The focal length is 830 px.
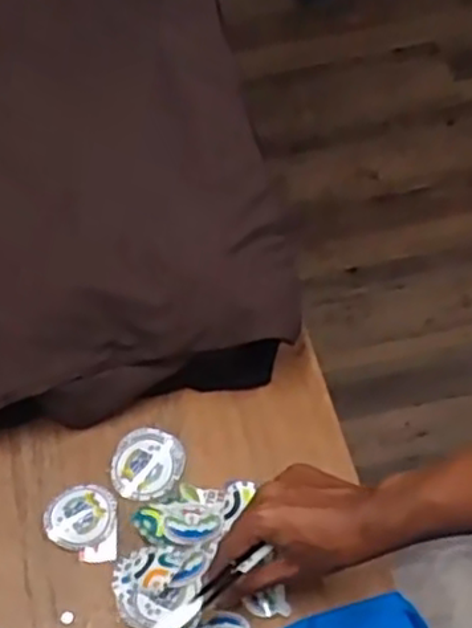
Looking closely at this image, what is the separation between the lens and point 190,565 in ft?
2.197

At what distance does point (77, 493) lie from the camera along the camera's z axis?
716mm

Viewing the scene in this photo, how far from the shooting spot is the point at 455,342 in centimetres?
174.3

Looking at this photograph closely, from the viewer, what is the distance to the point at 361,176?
1892 millimetres

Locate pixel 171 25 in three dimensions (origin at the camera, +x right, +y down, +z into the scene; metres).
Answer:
(-0.072, -0.299, 0.967)

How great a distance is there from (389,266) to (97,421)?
117.0 centimetres

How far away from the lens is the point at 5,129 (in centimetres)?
88.3

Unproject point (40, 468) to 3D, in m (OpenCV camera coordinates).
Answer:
(-0.180, 0.142, 0.741)

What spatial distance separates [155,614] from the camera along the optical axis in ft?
2.115

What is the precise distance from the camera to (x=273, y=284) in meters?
0.752

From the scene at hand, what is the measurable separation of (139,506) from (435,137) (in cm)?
150.6

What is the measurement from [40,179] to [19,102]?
0.091 m

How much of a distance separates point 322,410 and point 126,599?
0.818ft

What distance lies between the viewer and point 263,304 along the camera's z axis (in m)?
0.728

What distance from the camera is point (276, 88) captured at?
1.964 m

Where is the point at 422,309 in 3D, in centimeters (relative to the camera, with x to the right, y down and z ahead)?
(38.2, 0.1, 179.1)
